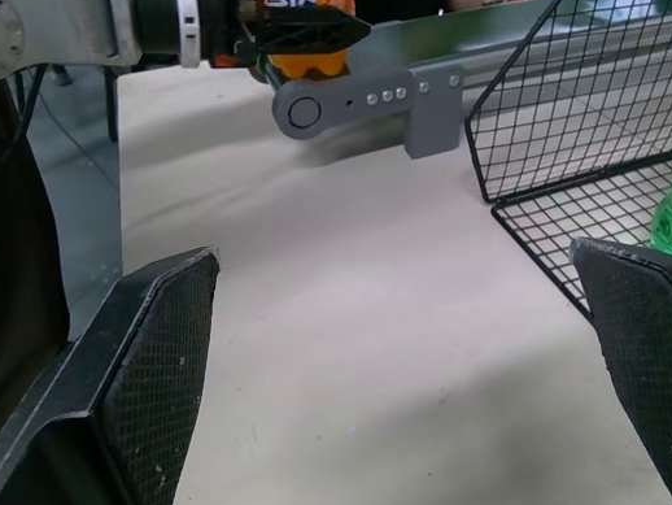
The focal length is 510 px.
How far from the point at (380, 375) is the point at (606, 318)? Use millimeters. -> roughly 165 mm
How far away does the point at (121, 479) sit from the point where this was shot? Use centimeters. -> Close to 6.3 cm.
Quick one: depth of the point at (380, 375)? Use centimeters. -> Approximately 24.7 cm.
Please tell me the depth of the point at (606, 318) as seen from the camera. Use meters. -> Around 0.091 m.
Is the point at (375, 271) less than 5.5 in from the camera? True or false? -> false
